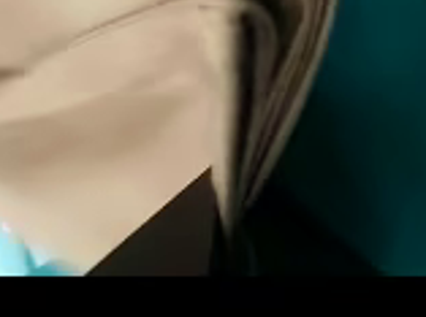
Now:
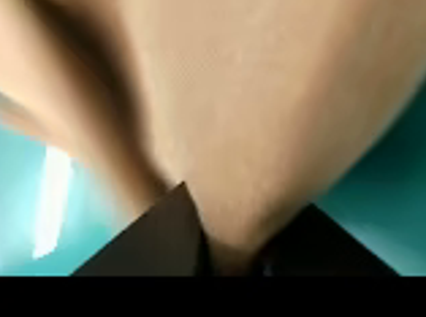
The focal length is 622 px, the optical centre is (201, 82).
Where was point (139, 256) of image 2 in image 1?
on the gripper
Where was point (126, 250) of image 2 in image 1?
on the gripper
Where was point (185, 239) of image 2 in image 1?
on the gripper
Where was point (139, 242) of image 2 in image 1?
on the gripper
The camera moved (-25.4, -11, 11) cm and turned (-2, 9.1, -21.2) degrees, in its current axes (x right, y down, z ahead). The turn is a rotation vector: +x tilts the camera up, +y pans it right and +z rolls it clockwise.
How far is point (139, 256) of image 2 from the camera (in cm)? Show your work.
Match in image 1: it moves with the camera, so can't triangulate
Depth ~ 11.1 cm
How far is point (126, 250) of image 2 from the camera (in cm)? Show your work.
Match in image 1: it moves with the camera, so can't triangulate
Depth ~ 11.3 cm
